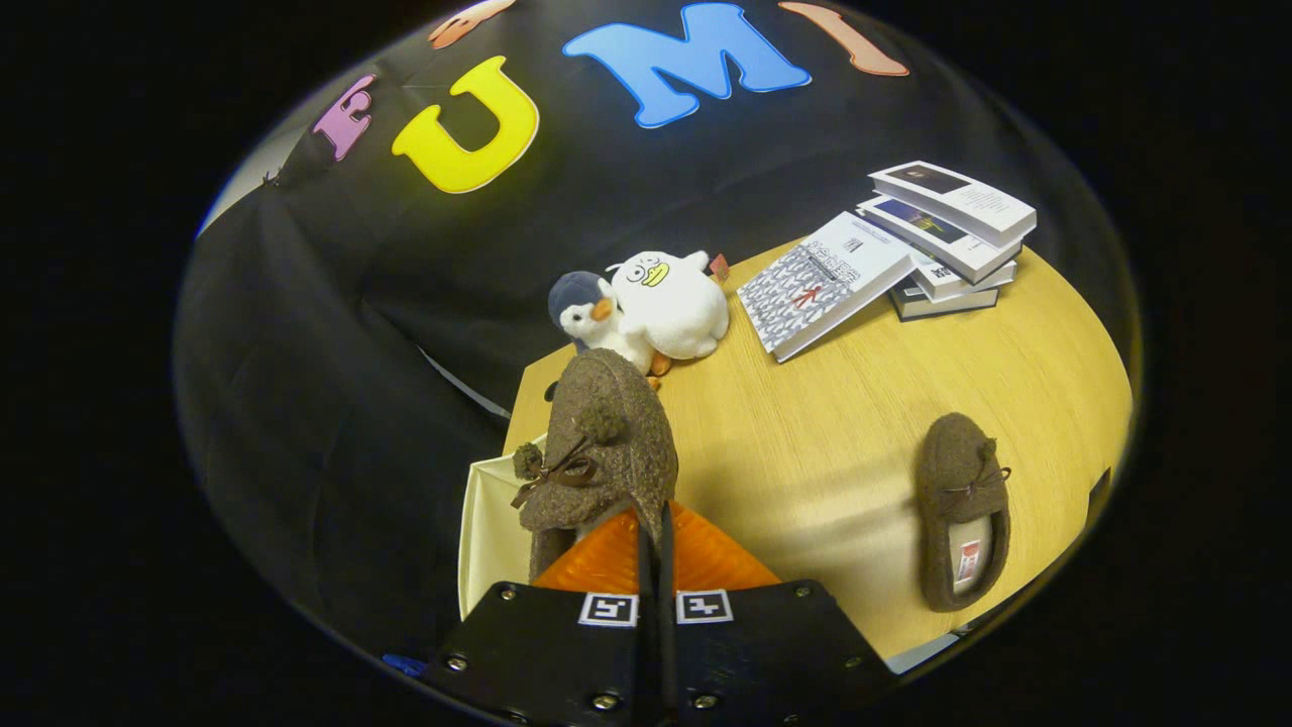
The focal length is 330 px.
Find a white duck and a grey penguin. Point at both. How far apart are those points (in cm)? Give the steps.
White duck: at (672, 302), depth: about 44.7 cm
Grey penguin: at (583, 313), depth: about 42.9 cm
Difference across the image: about 12.1 cm
Depth difference = 44.7 - 42.9 = 1.8 cm
Distance = sqrt(difference across the image^2 + depth difference^2) = sqrt(12.1^2 + 1.8^2) = 12.2 cm
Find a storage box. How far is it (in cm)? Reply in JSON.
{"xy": [490, 526], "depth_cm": 32.9}
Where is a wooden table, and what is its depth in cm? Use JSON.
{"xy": [808, 444], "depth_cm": 34.5}
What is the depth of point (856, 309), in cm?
35.7
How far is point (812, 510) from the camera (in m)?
0.30
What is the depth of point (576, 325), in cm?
43.8
